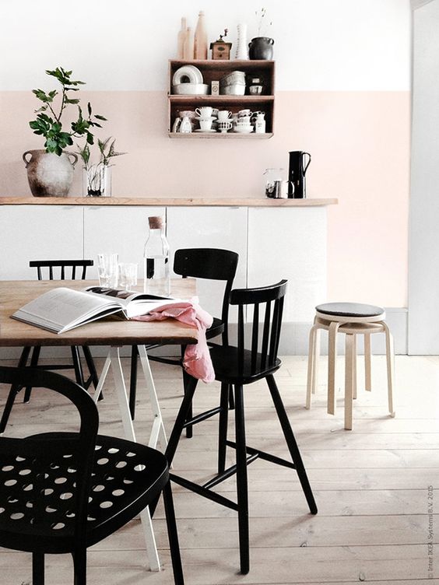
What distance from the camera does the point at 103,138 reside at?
4.47m

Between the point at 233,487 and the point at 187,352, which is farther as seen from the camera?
the point at 233,487

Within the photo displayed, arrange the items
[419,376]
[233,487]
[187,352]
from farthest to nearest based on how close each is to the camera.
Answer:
[419,376]
[233,487]
[187,352]

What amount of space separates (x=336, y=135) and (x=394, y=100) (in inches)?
20.2

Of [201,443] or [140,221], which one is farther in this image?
[140,221]

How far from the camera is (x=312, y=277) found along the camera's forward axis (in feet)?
13.8

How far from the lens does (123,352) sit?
14.4 ft

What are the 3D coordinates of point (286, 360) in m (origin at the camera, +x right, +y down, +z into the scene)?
(0.49, 0.50, 4.29)

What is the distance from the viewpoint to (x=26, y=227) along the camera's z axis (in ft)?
13.2

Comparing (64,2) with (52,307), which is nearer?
(52,307)

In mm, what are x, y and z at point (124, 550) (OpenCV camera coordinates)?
(-308, 833, 1867)

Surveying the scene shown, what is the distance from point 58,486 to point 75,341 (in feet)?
1.13

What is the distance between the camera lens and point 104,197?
4121 mm

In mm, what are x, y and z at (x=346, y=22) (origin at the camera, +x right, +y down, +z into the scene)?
(977, -2077, 4441)

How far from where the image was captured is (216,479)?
6.43 feet

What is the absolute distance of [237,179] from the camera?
4555 mm

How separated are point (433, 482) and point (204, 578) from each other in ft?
3.58

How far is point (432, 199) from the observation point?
4430mm

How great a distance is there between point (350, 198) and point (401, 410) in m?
1.97

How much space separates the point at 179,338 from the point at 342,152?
347cm

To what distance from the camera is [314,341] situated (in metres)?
3.21

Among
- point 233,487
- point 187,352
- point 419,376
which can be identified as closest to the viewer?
point 187,352

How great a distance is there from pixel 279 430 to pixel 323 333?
1.69m
